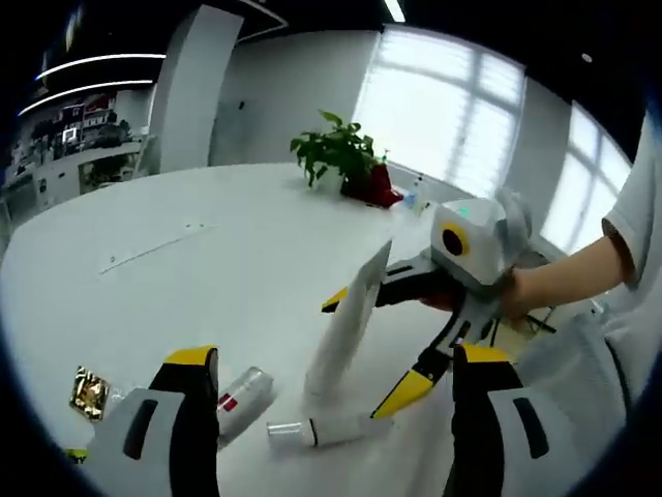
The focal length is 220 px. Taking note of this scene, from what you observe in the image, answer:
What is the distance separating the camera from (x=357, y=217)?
2.464 ft

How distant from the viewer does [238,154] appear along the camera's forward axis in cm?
283.2

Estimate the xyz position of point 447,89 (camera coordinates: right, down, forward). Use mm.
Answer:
(1184, -1690, 1658)

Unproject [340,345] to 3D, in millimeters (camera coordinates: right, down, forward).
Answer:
(3, 62, 132)

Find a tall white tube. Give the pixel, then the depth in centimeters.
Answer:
[349, 321], 11.8 centimeters

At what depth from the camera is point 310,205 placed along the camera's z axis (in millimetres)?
733

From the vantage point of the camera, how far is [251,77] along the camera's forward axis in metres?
2.34

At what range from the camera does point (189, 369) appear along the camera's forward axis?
6.9 centimetres

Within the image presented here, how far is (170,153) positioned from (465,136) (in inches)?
129.20

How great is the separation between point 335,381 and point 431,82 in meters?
2.65

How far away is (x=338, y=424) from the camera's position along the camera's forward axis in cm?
17.6

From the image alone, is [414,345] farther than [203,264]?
No

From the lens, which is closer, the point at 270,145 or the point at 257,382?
the point at 257,382

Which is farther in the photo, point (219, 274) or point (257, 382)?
point (219, 274)

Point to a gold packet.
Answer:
(88,391)

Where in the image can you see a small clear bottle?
(321, 428)

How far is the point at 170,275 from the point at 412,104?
249.4 centimetres

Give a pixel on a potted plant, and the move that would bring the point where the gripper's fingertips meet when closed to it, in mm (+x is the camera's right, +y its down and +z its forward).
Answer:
[343,157], offset (33, -402, 678)

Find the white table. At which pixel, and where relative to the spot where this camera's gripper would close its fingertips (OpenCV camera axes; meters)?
(207, 269), offset (-0.216, -0.015, 0.203)

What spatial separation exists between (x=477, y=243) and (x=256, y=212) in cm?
55.4

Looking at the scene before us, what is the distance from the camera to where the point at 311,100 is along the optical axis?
222.5 centimetres

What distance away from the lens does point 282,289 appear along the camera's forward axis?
13.57 inches
